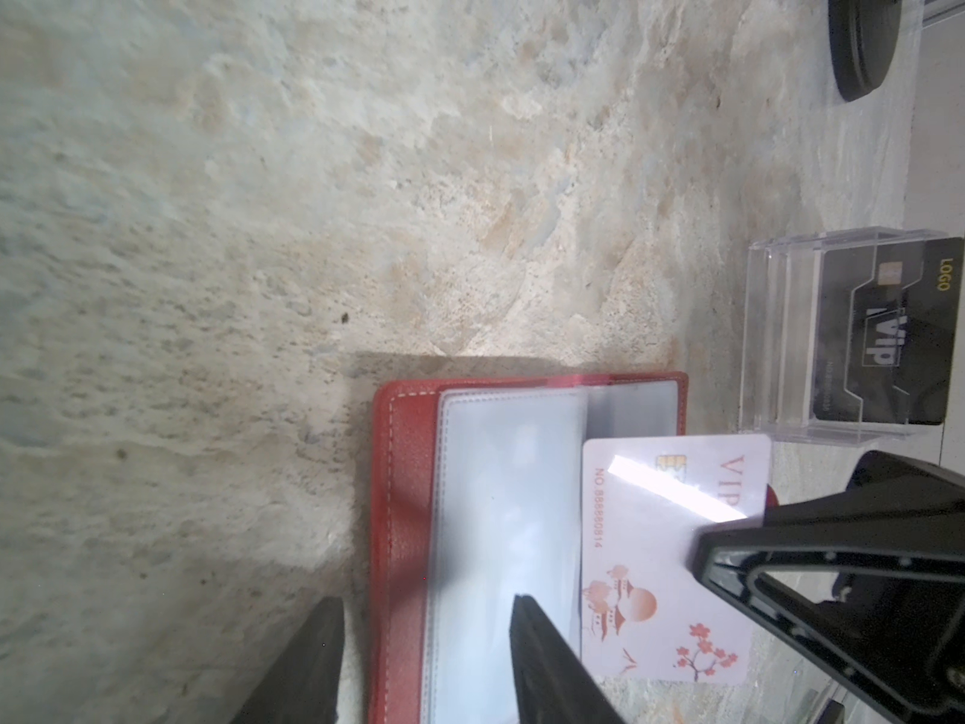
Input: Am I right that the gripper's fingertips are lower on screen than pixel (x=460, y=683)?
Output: No.
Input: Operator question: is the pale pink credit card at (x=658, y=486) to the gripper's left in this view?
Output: no
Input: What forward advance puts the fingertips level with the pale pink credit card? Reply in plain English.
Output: Moving straight along its axis, the tool tip reaches the level of the pale pink credit card after 1.9 in.
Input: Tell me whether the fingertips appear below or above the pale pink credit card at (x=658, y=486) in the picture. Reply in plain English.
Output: In the picture, the fingertips are below the pale pink credit card at (x=658, y=486).
